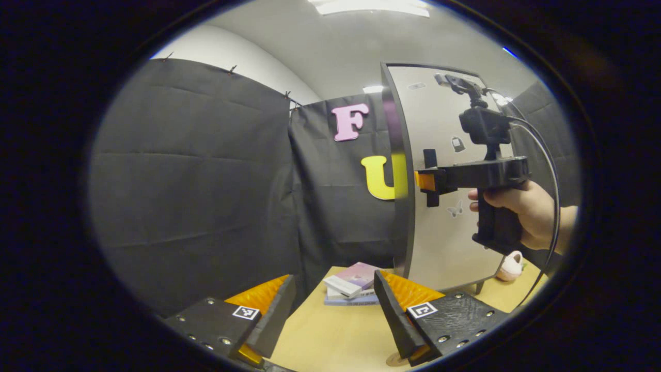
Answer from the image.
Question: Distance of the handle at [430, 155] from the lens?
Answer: 34 centimeters from the camera.

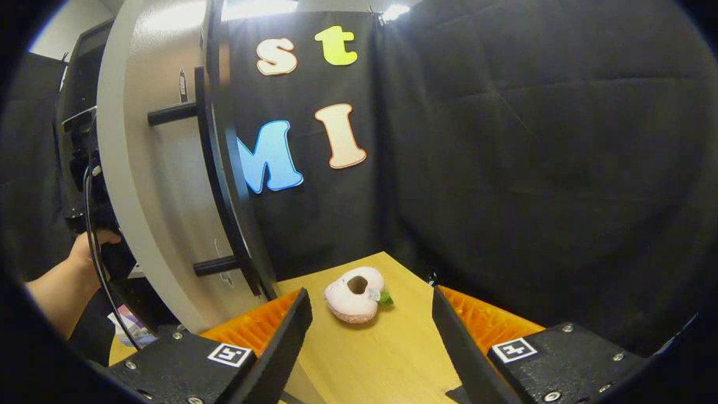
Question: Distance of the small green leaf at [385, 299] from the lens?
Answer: 59 centimeters from the camera.

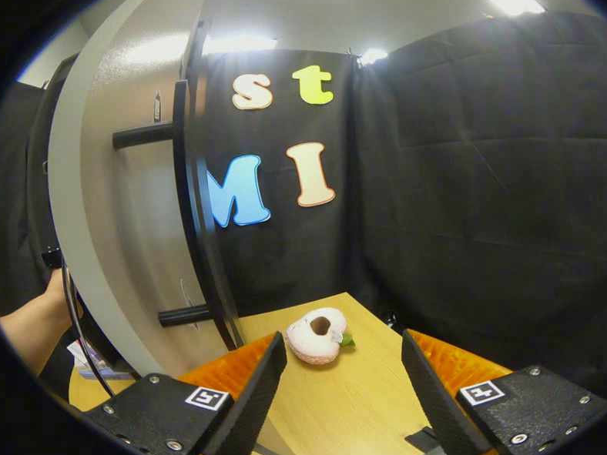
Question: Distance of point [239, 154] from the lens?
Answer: 92 centimeters from the camera.

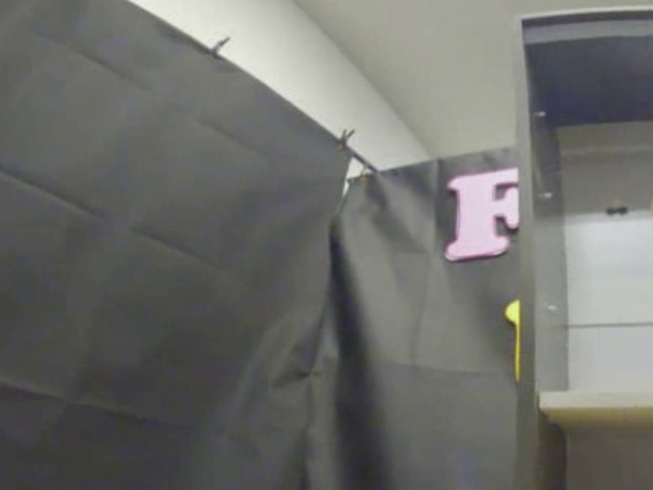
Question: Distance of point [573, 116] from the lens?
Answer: 88 centimeters from the camera.

